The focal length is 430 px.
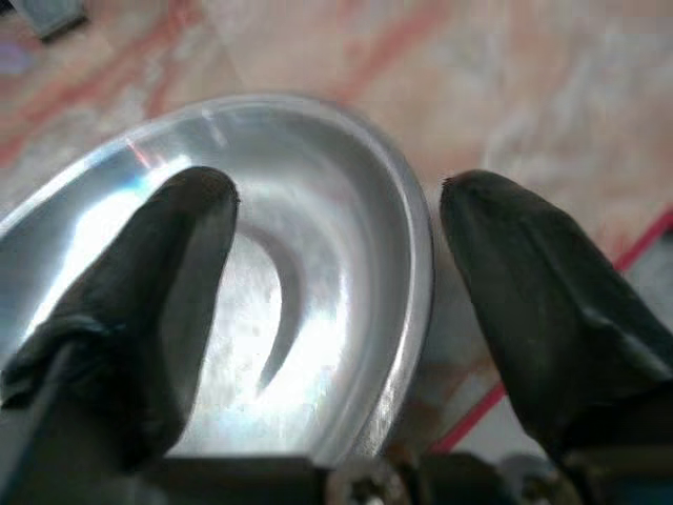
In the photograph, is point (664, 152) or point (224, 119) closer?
point (664, 152)

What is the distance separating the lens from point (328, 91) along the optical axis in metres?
0.240

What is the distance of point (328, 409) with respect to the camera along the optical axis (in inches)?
4.95

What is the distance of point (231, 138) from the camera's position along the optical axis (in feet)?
0.633

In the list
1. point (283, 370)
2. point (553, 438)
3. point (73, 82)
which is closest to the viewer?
point (553, 438)

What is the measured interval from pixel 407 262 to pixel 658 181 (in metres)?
0.095

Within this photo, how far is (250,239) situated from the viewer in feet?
0.591

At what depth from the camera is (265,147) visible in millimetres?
187

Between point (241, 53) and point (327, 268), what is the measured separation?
8.81 inches

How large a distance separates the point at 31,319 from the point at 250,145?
124 millimetres

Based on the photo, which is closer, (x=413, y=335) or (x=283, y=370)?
(x=413, y=335)

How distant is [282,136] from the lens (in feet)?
0.593

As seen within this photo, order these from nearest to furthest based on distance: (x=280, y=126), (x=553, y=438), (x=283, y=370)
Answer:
(x=553, y=438)
(x=283, y=370)
(x=280, y=126)

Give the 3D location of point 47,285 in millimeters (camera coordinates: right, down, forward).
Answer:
(-133, 18, 195)

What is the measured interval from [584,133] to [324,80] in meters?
0.145

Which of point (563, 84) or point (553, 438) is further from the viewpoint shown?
point (563, 84)

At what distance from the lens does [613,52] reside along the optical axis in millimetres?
184

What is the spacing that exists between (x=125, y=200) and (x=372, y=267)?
13.4 cm

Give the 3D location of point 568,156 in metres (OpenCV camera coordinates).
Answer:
(0.088, -0.034, 0.160)

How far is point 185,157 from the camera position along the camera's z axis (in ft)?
0.664

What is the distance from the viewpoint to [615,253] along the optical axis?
0.133 meters

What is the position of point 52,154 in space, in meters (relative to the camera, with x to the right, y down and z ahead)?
(-0.209, -0.068, 0.312)

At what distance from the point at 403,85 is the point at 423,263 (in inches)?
5.51
